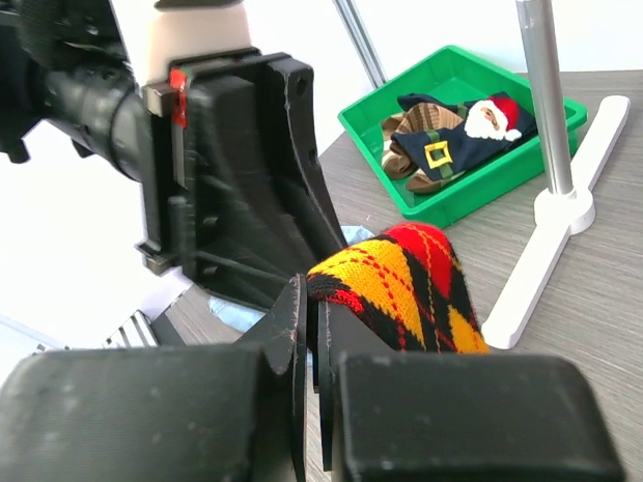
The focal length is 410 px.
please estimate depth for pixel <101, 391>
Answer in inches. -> 1.3 in
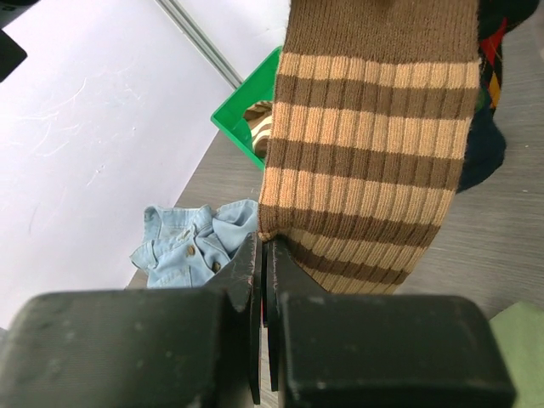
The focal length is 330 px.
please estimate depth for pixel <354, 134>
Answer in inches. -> 4.6 in
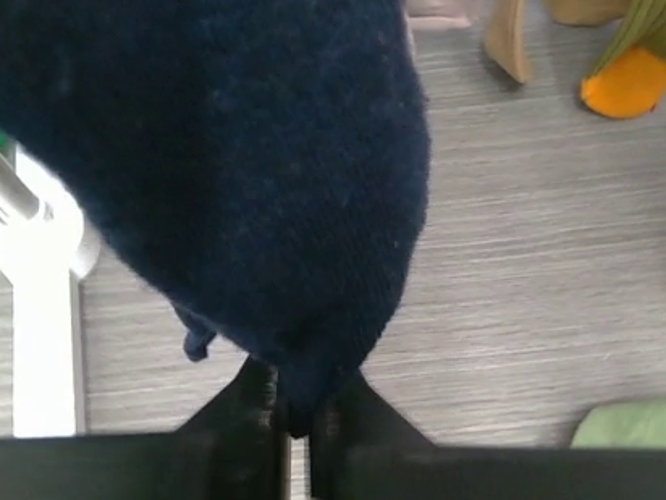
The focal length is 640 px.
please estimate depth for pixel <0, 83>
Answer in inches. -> 2.1 in
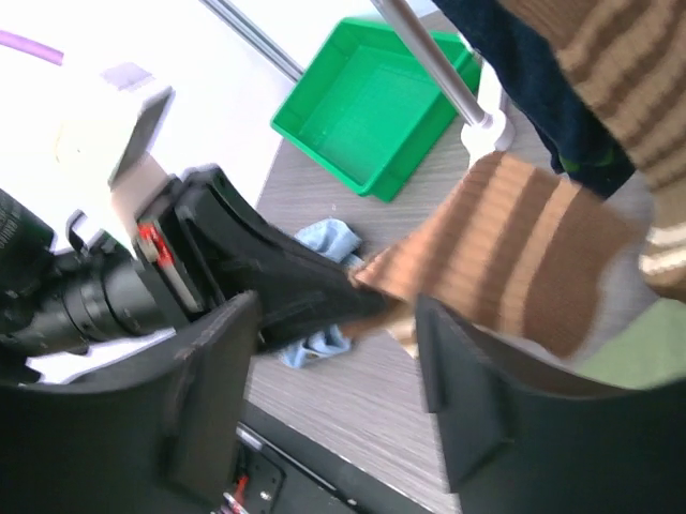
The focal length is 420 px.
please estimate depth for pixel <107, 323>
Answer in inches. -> 8.6 in
